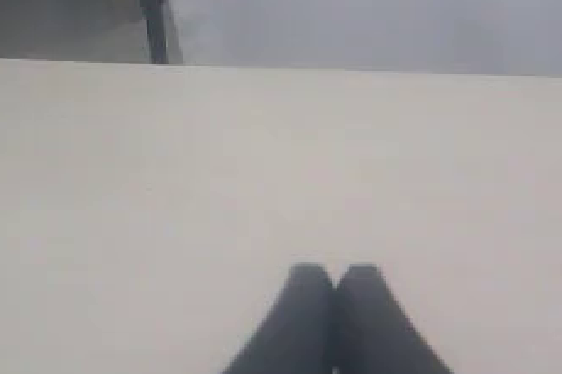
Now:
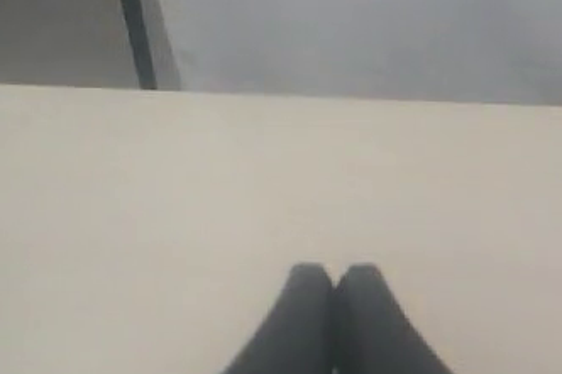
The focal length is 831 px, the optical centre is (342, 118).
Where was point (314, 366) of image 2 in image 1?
on the gripper
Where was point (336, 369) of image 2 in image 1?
on the gripper
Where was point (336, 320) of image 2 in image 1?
on the gripper
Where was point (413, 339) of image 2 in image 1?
on the gripper
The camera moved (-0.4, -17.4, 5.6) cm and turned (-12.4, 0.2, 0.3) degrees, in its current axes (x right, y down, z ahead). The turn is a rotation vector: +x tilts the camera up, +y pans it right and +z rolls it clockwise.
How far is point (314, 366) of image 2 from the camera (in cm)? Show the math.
Same point in image 1: it moves with the camera, so can't triangulate
Depth by eye ~ 8.7 cm
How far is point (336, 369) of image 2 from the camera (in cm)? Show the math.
Same point in image 1: it moves with the camera, so can't triangulate
Depth by eye ~ 9.4 cm
